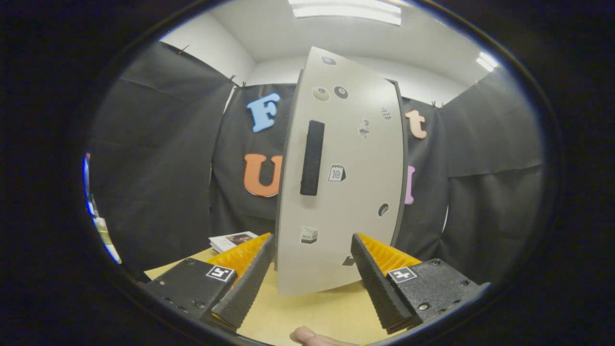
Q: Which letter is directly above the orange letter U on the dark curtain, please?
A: The blue letter F
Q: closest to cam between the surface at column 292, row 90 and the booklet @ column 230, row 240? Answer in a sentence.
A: Of the booklet @ column 230, row 240 and the surface at column 292, row 90, the one nearer the lens is the booklet @ column 230, row 240.
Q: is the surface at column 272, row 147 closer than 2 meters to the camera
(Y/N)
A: Y
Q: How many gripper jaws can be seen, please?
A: Two
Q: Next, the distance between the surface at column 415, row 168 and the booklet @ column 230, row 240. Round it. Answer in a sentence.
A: Measured point to point, the surface at column 415, row 168 and the booklet @ column 230, row 240 are 1.20 meters apart.
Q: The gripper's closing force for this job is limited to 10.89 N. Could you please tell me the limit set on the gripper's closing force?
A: 10.89 N
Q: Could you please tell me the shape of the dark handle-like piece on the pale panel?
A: A long, narrow rectangle
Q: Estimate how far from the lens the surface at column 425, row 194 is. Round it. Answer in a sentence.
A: Measured from the camera, the surface at column 425, row 194 is 0.93 meters away.
